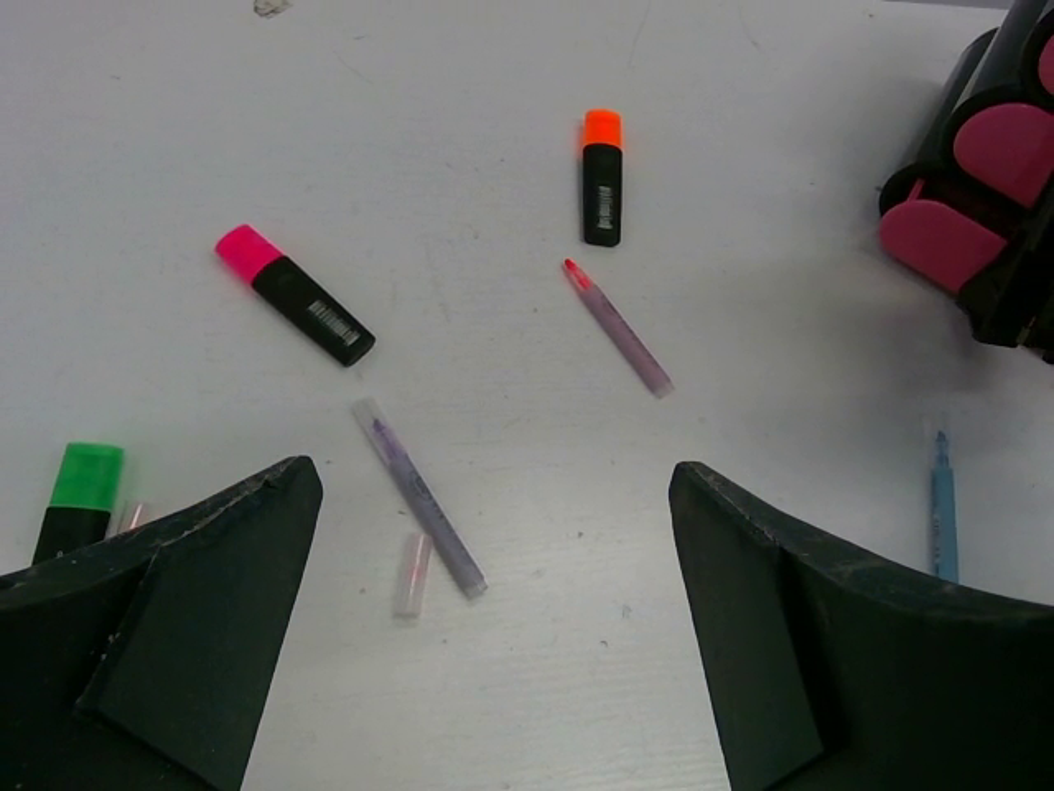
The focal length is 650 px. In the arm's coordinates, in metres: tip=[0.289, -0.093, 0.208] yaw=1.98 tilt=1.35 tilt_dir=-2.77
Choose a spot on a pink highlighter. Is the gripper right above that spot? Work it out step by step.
Pink highlighter: at (293, 295)
Spot straight below the gripper: (437, 605)
Error right in the image: about -0.091 m
Error up in the image: about 0.160 m
Image right, in the arm's axes = (cos(yaw), sin(yaw)) = (cos(1.98), sin(1.98)) = (-0.398, 0.917)
Image up, in the arm's axes = (-sin(yaw), cos(yaw)) = (-0.917, -0.398)
Move = error right * image right + error up * image up = -0.091 * (-0.398, 0.917) + 0.160 * (-0.917, -0.398) = (-0.111, -0.147) m
Goal = tip + move = (0.289, -0.093) + (-0.111, -0.147) = (0.178, -0.240) m
Distance to move = sqrt((-0.111)^2 + (-0.147)^2) = 0.184 m
Lined up (within 0.02 m)? 0.184 >= 0.02, so no
